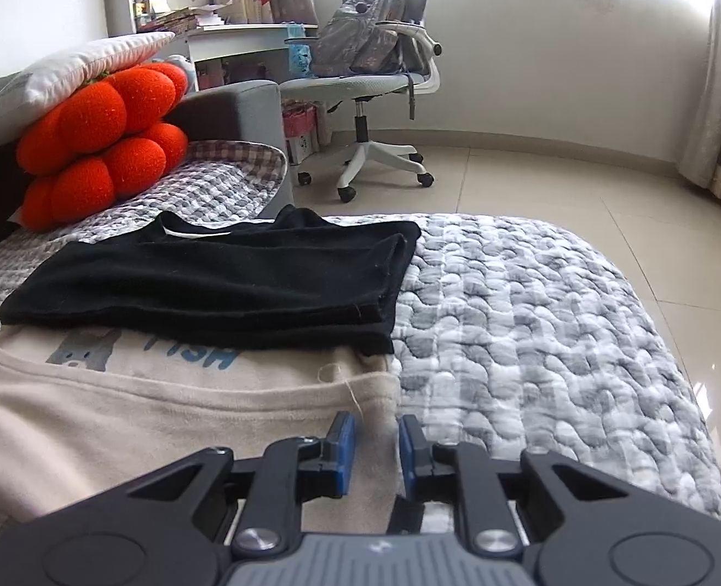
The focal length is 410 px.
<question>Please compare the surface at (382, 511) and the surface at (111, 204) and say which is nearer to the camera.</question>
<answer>surface at (382, 511)</answer>
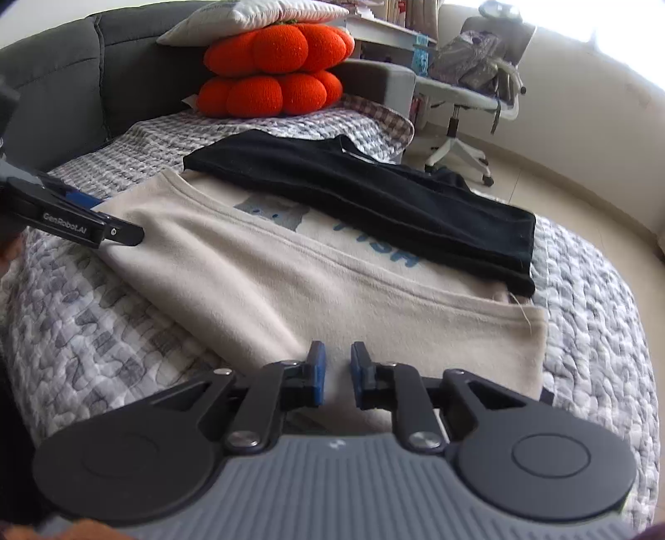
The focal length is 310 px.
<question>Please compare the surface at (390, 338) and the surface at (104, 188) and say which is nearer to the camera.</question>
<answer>surface at (390, 338)</answer>
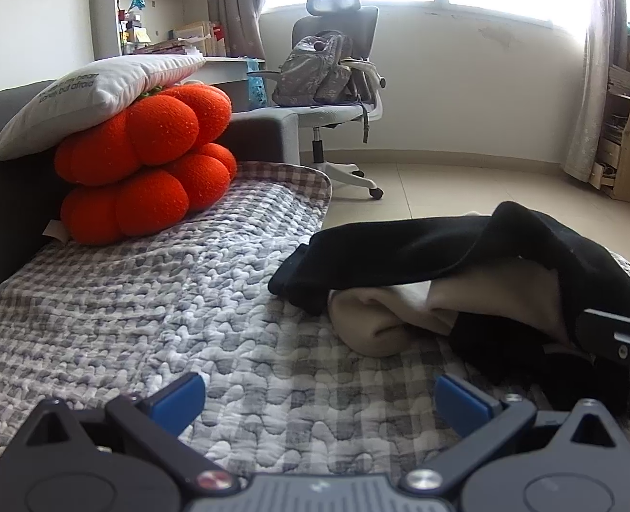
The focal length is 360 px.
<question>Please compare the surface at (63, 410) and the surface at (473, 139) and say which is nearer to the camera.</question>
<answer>surface at (63, 410)</answer>
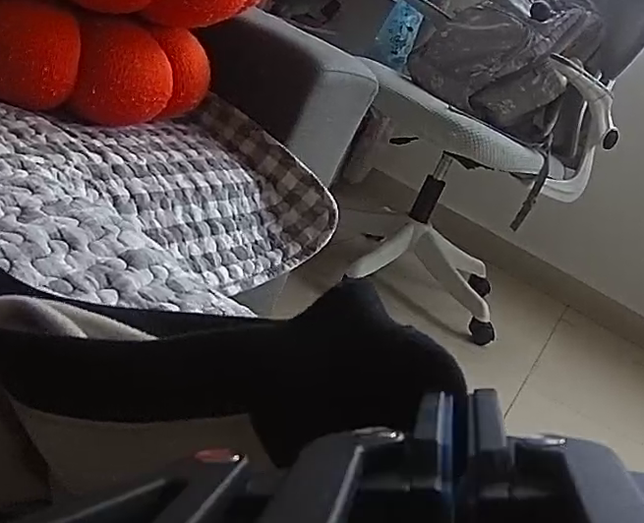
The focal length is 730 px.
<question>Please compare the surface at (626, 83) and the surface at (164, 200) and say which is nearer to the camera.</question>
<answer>surface at (164, 200)</answer>
